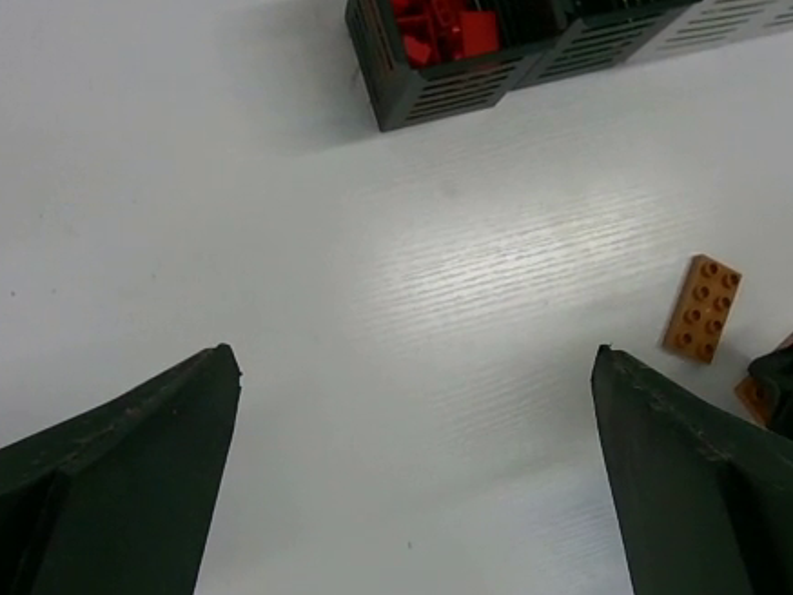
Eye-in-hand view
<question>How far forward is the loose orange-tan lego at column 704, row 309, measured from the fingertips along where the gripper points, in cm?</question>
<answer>19.0 cm.</answer>
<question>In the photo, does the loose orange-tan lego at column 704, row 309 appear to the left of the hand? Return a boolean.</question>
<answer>False</answer>
